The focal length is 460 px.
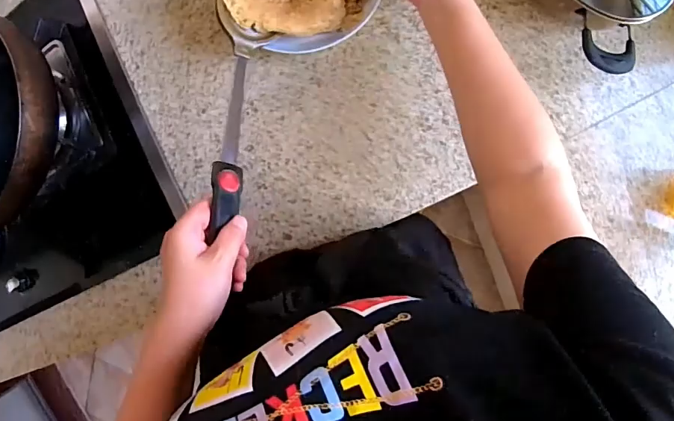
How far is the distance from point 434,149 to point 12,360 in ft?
2.439

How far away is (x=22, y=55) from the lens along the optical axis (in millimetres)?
385

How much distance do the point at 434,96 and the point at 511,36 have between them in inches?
4.97

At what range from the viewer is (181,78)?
0.542 m

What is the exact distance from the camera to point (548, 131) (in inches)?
14.16

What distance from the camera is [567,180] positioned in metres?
0.345

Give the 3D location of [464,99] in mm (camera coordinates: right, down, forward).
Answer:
(118, -99, 401)

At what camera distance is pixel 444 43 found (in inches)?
16.18

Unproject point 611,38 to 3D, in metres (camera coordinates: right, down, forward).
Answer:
(0.368, -0.221, 0.496)

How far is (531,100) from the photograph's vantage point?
1.199ft

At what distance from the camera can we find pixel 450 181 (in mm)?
537

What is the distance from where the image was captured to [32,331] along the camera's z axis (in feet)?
1.992

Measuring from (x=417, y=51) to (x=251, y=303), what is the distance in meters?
0.342

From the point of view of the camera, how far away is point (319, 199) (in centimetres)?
55.5

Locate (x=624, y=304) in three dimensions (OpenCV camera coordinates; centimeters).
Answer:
(16.9, 5.2, 22.5)

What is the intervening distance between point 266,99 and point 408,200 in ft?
0.682

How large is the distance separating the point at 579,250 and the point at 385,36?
0.360 meters

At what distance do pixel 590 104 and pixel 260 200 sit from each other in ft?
1.434
